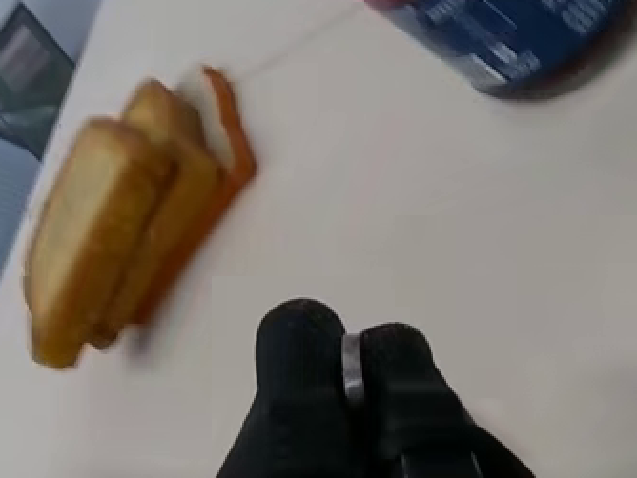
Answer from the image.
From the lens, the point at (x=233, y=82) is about 16 in away.
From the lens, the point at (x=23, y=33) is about 42 in away.
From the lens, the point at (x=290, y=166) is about 12 in away.
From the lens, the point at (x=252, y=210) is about 13 in away.
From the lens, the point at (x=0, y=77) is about 48 in away.
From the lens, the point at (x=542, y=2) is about 7 in away.
